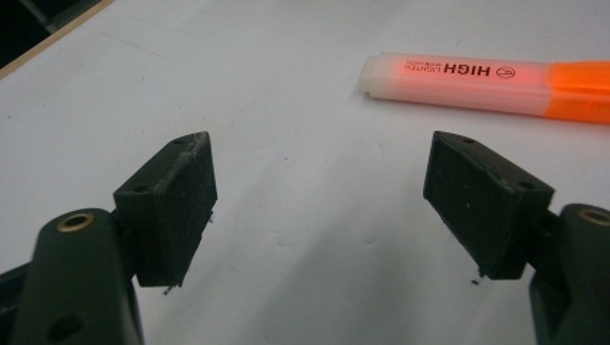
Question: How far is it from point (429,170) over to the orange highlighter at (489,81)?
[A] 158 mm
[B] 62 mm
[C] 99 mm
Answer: B

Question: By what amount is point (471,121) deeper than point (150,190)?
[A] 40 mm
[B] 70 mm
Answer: B

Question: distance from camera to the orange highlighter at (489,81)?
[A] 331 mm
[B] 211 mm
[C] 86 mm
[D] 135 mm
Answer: D

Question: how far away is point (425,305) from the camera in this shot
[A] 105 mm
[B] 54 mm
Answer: A

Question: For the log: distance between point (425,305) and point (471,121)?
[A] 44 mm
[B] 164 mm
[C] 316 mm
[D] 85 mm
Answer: D

